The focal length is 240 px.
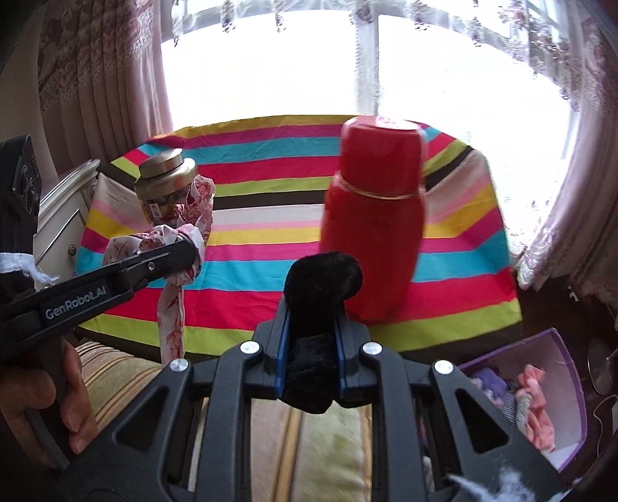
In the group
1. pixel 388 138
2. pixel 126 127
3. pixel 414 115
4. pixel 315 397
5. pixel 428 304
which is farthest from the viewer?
pixel 414 115

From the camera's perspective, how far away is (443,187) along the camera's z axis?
0.448 m

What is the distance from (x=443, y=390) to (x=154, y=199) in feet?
1.505

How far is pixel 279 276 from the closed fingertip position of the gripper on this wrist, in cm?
23.6

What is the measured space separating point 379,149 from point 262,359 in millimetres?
186

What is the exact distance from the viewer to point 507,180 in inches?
28.79

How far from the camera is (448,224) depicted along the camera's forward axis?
433mm

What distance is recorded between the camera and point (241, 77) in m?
0.571

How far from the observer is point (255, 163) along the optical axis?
0.588m

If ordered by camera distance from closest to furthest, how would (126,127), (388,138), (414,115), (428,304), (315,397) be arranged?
(315,397) → (388,138) → (428,304) → (126,127) → (414,115)

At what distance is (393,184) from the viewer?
20.4 centimetres

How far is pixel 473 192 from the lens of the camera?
382 mm

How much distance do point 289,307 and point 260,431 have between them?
127mm

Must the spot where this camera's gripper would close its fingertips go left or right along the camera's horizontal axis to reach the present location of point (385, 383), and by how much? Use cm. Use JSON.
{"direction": "right", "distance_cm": 2.0}

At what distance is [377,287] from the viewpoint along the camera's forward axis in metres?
0.256

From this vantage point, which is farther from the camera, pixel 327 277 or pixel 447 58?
pixel 447 58

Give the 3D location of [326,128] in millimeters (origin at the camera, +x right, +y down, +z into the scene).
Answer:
(40, -311, 605)

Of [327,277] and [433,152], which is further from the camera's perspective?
[433,152]

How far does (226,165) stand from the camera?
58.8cm

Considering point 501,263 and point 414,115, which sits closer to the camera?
point 501,263

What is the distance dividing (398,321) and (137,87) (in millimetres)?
828

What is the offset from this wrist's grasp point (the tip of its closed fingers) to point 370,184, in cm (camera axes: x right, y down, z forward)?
(5.2, -8.9, 8.0)

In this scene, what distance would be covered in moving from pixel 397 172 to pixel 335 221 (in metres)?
0.082

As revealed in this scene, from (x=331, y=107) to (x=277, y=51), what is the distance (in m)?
0.245

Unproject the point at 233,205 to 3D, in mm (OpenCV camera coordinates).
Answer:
(-182, -84, 527)

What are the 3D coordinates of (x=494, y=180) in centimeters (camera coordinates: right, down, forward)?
(74.6, -25.3, 74.0)

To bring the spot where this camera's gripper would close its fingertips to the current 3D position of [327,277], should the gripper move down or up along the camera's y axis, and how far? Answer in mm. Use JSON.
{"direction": "up", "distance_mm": 21}
